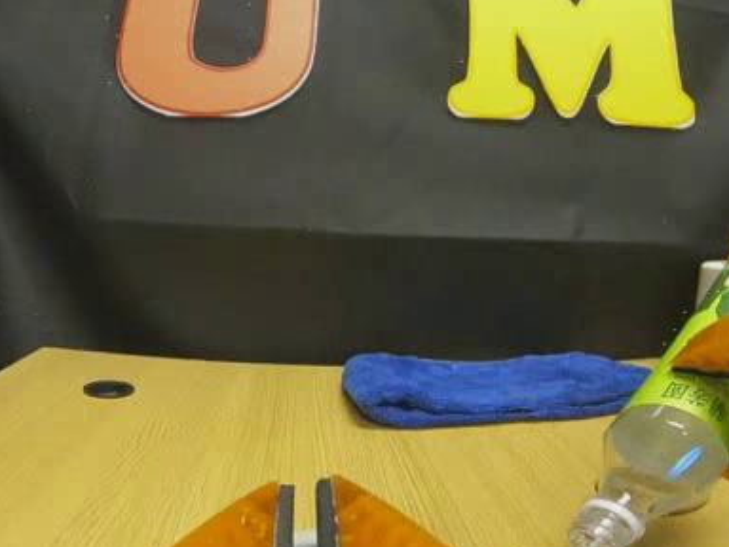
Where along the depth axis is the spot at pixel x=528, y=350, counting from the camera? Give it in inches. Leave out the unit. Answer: 29.2
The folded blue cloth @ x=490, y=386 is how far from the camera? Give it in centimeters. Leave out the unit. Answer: 59.5
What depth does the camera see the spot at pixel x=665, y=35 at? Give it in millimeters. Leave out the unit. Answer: 703
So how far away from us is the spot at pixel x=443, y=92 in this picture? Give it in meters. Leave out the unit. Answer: 0.723
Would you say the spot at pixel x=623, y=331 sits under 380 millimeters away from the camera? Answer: No
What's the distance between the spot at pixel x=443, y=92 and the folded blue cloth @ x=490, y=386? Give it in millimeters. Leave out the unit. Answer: 406
